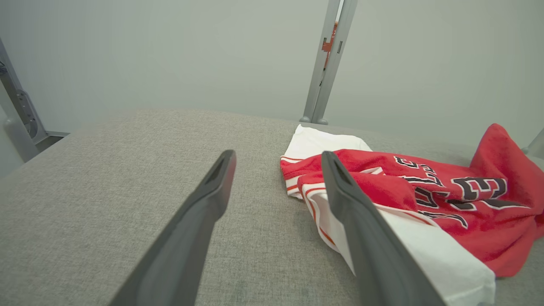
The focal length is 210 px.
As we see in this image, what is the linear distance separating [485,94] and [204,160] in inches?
38.16

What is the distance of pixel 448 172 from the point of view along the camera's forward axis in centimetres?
26.2

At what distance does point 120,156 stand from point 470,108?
1.043 metres

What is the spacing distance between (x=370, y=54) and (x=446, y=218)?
566mm

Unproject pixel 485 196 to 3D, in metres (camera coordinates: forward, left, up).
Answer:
(0.234, -0.252, -0.059)

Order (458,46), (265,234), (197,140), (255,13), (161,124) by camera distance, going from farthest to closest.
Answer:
(458,46)
(255,13)
(161,124)
(197,140)
(265,234)

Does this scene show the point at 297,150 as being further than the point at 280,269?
Yes

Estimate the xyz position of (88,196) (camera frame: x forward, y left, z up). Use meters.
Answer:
(0.206, 0.189, -0.051)

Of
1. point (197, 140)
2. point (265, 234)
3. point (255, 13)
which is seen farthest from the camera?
point (255, 13)

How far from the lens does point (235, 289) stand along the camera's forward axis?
0.511 ft

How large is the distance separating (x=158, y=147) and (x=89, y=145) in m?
0.094

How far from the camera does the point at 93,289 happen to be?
0.143m

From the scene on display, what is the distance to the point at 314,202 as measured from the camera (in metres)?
0.166

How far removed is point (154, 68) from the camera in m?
0.641

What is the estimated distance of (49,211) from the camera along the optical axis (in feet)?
0.613

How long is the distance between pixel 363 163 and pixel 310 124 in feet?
0.654

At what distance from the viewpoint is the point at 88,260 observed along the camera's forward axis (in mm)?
157

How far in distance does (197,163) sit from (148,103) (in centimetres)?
57.5

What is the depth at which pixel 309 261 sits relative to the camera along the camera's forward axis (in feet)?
0.588

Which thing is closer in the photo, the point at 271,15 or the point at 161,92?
the point at 271,15

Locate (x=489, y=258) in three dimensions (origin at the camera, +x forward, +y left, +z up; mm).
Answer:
(185, -206, -107)

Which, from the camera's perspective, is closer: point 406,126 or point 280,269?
point 280,269

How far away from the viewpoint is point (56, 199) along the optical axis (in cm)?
19.9
